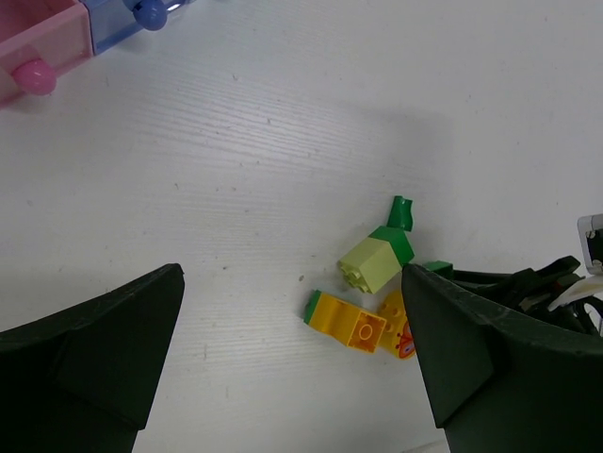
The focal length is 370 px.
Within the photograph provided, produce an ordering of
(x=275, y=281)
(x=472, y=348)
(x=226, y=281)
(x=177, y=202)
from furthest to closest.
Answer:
(x=275, y=281)
(x=226, y=281)
(x=177, y=202)
(x=472, y=348)

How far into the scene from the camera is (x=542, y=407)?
0.064 meters

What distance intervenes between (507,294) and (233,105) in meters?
0.252

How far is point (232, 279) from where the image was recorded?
299 millimetres

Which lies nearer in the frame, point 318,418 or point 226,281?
point 226,281

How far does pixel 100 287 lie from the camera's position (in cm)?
25.4

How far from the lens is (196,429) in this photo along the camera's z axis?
0.300 meters

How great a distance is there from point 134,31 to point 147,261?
0.512 feet

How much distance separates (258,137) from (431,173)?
0.633ft

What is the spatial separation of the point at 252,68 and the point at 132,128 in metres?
0.102

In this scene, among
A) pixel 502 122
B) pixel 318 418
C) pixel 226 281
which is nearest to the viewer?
pixel 226 281

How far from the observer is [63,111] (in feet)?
0.763

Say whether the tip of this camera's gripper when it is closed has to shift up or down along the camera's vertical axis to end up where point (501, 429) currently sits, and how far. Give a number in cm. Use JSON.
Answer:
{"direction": "down", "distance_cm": 2.6}

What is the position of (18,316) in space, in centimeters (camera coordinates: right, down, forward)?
(-18.4, 5.4, 23.5)

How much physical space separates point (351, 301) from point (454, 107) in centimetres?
23.2

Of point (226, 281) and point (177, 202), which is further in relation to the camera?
point (226, 281)

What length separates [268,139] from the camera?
29.8 cm

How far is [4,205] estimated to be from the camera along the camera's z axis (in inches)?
8.83

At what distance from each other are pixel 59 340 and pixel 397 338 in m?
0.316

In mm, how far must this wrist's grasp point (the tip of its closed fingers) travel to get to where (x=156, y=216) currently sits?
157

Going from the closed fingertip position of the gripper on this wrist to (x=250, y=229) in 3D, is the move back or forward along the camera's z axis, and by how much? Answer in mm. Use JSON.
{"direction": "forward", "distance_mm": 151}

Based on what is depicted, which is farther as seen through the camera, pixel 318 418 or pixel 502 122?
pixel 502 122

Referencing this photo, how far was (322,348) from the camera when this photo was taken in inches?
13.72

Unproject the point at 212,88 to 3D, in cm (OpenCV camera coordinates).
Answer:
(-6.8, -10.7, 27.3)

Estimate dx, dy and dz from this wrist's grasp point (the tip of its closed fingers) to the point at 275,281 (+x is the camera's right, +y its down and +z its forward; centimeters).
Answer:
(-1.9, 2.6, 16.7)

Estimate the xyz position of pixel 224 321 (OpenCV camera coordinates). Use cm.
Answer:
(-6.5, 7.3, 30.0)

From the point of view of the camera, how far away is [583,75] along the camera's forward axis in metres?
0.495
